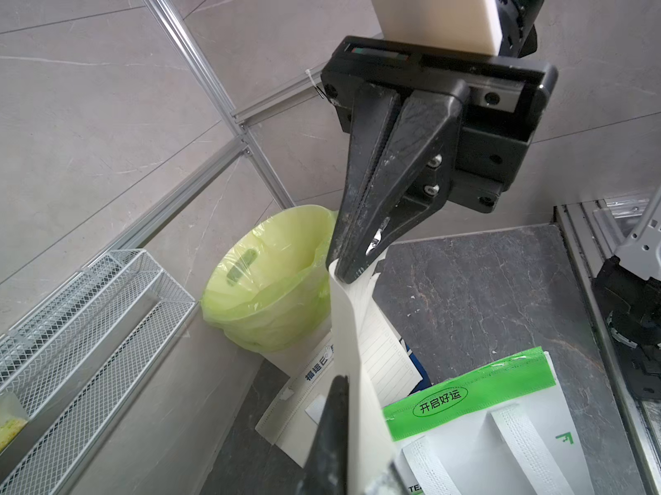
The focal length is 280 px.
What distance is the surface at 382,398 from the camera at in centimetres? Tell me briefly.
Answer: It's roughly 35.7 centimeters from the lens.
How much more distant than the surface at 374,324 is the surface at 119,437 in centimetres? Tell me briefly.
Answer: 15.5 centimeters.
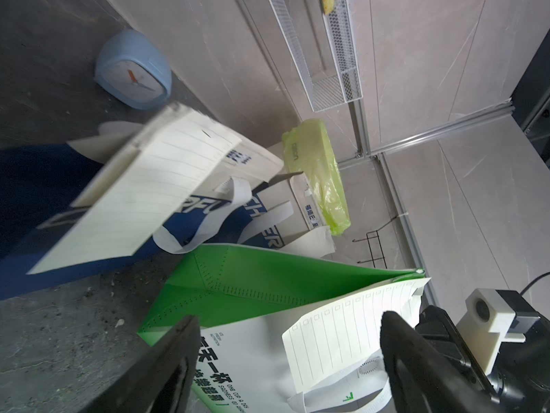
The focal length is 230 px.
What distance is the surface at 249,281 from the camera at in centimetres? Tell me briefly.
Answer: It's roughly 24.8 centimeters from the lens.
How much more distant than the surface at 459,238 is the surface at 405,140 in centimetres? Tell me briefly.
Answer: 16.2 centimeters.
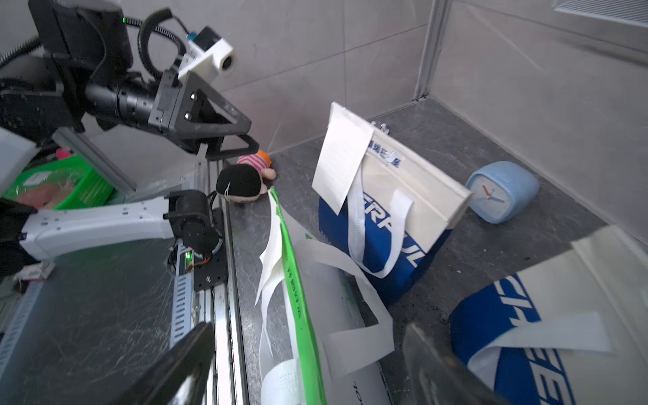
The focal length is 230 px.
What distance is the surface at 43,251 from the camera at in centimetres? Tell me briefly.
Answer: It's roughly 36.2 centimeters from the lens.
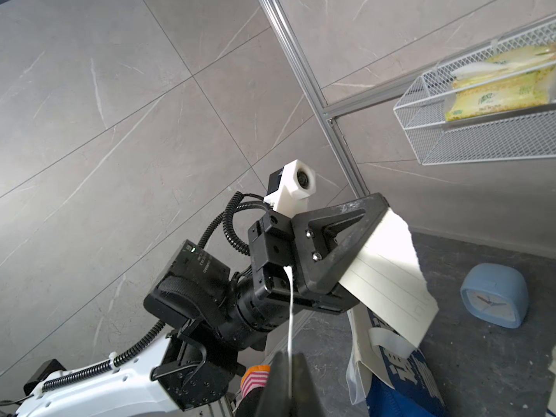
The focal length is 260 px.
What distance is the surface at 548,162 from the camera at in centimetres? Tell me briefly.
Answer: It's roughly 44.4 centimeters from the lens.
